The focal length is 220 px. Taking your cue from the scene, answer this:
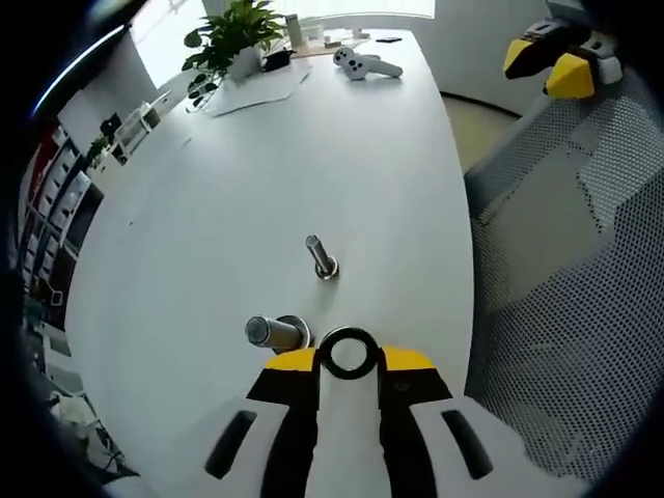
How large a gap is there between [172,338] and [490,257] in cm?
37.1

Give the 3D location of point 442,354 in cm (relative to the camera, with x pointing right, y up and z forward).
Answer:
(8.0, -8.5, 15.5)

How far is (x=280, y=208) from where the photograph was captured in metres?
0.24

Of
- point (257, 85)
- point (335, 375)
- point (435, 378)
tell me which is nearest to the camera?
point (435, 378)

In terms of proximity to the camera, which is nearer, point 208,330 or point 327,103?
point 208,330

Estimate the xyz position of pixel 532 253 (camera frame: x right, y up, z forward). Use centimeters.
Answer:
(18.8, -0.2, 16.1)

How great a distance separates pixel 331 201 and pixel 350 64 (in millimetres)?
395

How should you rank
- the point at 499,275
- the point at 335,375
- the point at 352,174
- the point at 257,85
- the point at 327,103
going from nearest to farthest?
the point at 335,375 → the point at 499,275 → the point at 352,174 → the point at 327,103 → the point at 257,85

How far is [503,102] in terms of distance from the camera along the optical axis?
1.37 m

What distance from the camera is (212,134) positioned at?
372 millimetres

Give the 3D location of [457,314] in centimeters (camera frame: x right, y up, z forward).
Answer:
(9.6, -5.4, 16.7)

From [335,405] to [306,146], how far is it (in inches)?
12.24

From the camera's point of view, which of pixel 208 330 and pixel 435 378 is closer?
pixel 435 378

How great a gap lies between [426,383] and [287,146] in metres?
0.33

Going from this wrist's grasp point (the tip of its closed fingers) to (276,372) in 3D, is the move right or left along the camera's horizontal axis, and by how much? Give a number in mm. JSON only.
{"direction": "left", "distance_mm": 25}

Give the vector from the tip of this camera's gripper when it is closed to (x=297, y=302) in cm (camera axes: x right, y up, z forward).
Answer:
(-4.1, 0.5, 6.6)

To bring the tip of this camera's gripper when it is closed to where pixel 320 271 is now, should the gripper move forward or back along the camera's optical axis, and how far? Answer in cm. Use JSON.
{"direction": "forward", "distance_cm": 6.2}

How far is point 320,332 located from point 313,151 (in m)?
0.23

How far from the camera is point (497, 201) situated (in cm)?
20.8

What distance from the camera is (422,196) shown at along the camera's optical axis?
224 mm

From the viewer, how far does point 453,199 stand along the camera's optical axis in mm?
218

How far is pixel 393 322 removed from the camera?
173mm

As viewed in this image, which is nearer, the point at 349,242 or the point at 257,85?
the point at 349,242

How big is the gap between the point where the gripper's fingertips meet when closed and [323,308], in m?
0.06

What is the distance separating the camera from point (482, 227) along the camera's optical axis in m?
0.21

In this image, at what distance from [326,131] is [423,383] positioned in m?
0.33

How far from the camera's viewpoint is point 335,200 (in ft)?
0.77
